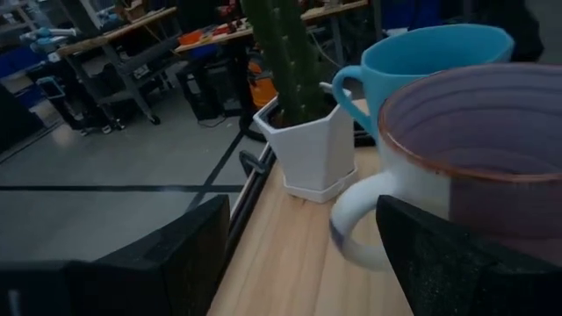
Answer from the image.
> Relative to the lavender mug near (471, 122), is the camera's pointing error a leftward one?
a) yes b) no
a
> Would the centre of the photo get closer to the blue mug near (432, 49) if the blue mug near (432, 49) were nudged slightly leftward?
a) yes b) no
a
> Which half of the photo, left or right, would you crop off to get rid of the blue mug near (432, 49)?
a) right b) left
a
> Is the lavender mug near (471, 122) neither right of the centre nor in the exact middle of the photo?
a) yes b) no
b
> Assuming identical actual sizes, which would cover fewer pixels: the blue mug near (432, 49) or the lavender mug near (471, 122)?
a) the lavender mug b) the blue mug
b
